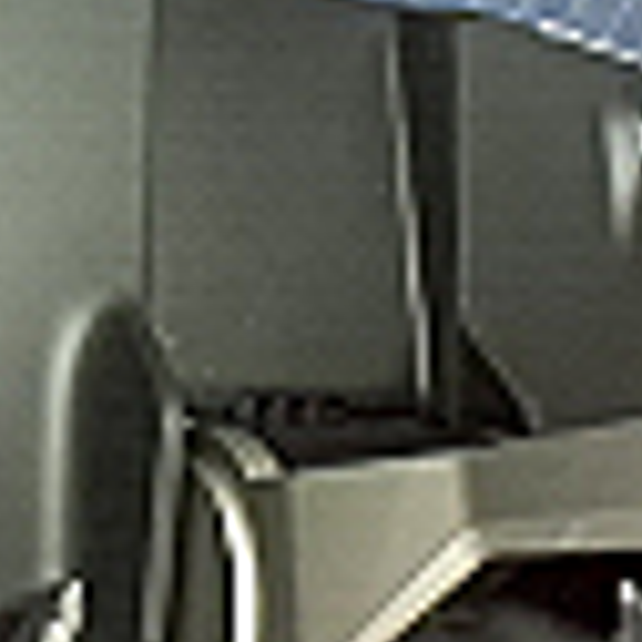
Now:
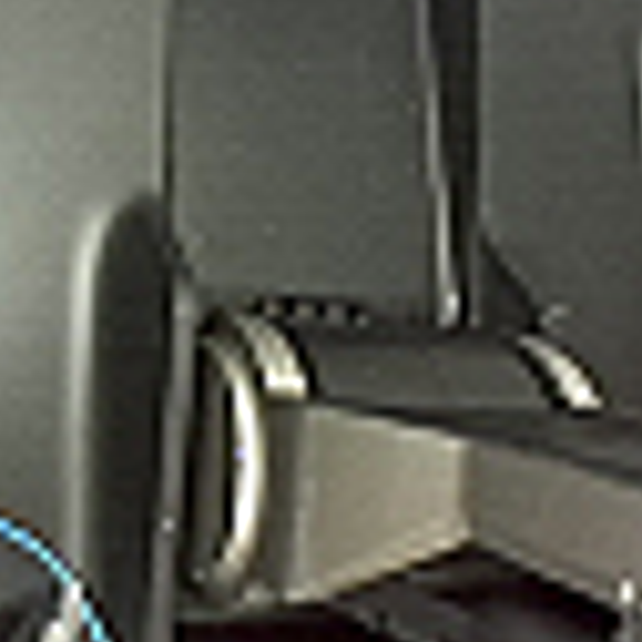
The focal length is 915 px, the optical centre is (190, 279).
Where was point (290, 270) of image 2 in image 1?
[267, 363]
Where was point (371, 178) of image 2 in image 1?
[348, 264]
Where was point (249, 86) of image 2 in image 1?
[224, 171]
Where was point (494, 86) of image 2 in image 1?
[470, 171]
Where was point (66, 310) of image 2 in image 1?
[39, 425]
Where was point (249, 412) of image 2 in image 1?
[245, 550]
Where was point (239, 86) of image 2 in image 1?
[214, 171]
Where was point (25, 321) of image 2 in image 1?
out of view
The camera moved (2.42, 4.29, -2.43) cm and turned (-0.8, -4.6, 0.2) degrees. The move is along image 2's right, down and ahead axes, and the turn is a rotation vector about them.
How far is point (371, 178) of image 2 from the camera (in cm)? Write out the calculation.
Match in image 1: (348, 264)
Lens distortion: small
With the camera's turn undone = (348, 264) rotated by (0.8, 4.6, -0.2) degrees = (425, 250)
Disparity in y = 250 - 178 = 72 px
Pixels from centre = 250 - 279 = -29 px
Depth = (focal length · move down - pixels from centre · move ahead) / disparity = (915 · 4.29 - (-29) · (-2.43)) / 72 = (3925.35 - 70.47) / 72 = 3854.88 / 72 = 53.5 cm
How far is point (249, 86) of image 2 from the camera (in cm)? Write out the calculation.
Match in image 1: (224, 171)
Lens distortion: small
With the camera's turn undone = (224, 171) rotated by (0.8, 4.6, -0.2) degrees = (298, 157)
Disparity in y = 157 - 86 = 71 px
Pixels from centre = 157 - 279 = -122 px
Depth = (focal length · move down - pixels from centre · move ahead) / disparity = (915 · 4.29 - (-122) · (-2.43)) / 71 = (3925.35 - 296.46) / 71 = 3628.89 / 71 = 51.1 cm
